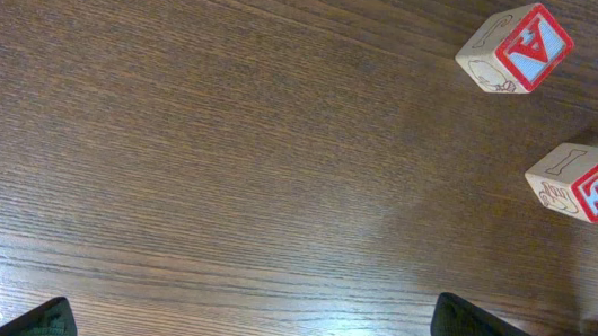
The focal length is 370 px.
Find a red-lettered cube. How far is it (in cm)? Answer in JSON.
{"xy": [519, 45], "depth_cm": 17.1}
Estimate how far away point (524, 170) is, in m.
0.222
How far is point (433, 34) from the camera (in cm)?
19.6
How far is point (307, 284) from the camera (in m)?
0.227
